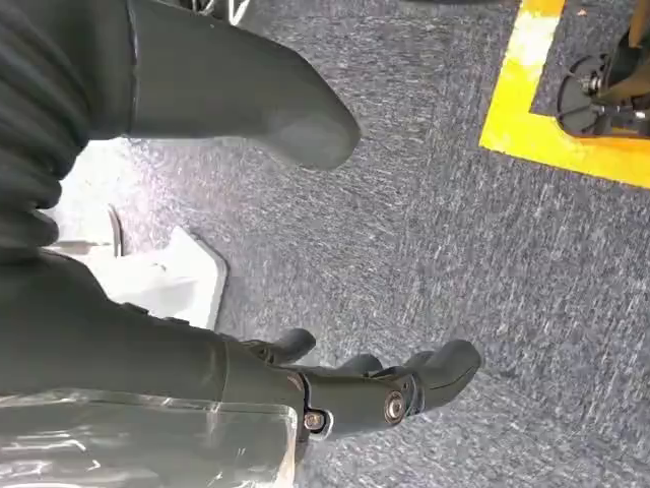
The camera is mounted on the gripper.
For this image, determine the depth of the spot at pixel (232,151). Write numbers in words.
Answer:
one hundred eight centimetres
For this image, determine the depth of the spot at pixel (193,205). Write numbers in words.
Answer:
one hundred twenty-two centimetres
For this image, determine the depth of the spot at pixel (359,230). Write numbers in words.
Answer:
seventy-eight centimetres
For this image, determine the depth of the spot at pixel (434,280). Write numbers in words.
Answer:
sixty-seven centimetres
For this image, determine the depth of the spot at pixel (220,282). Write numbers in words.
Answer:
one hundred eight centimetres
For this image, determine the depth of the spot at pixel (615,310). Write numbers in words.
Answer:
forty-eight centimetres
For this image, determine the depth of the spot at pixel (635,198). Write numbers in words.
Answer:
forty-seven centimetres
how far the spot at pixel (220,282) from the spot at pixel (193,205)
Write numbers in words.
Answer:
twenty-six centimetres
